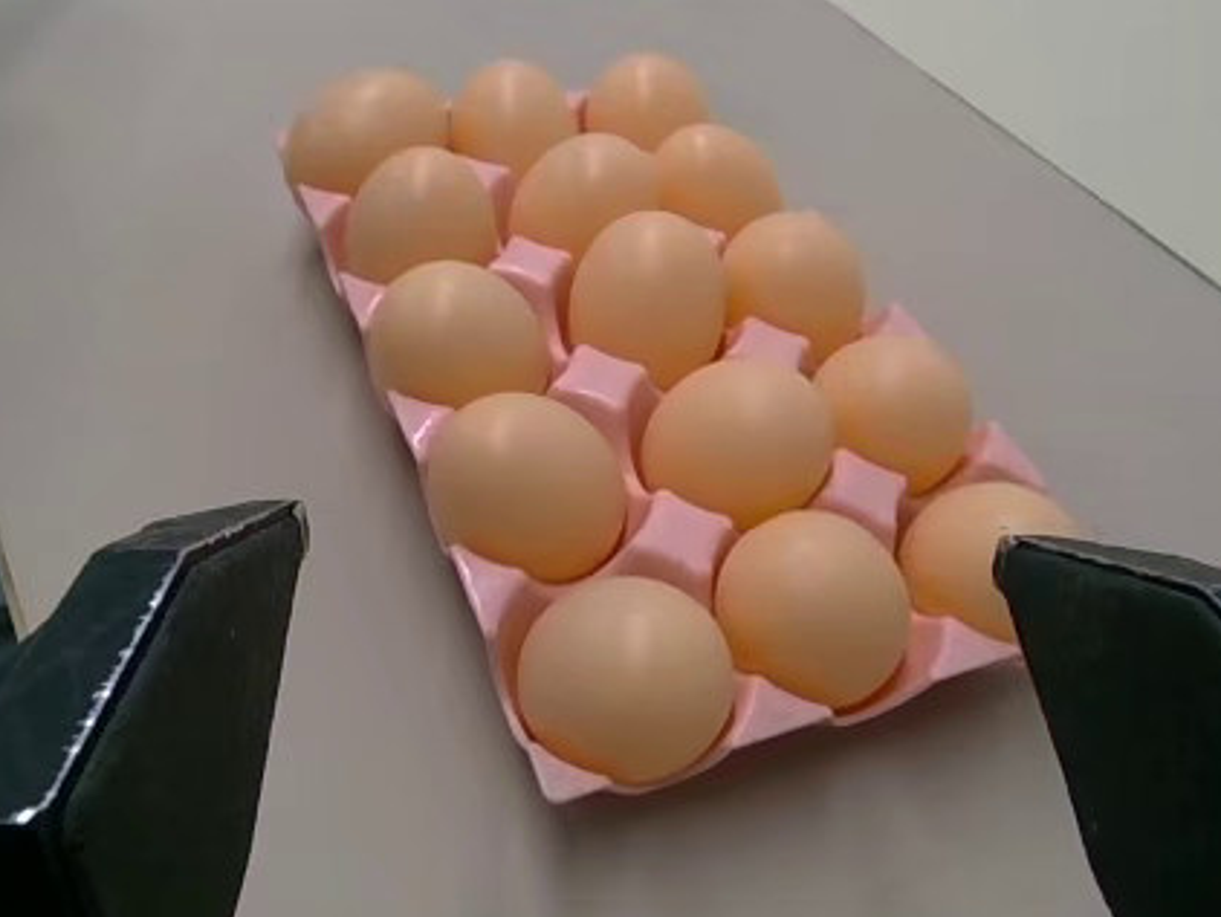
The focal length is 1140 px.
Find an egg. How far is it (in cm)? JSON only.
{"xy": [623, 669], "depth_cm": 20.8}
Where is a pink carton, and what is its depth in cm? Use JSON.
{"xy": [672, 542], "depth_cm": 24.0}
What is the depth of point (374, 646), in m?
0.25
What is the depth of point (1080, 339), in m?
0.35
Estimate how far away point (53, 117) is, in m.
0.39
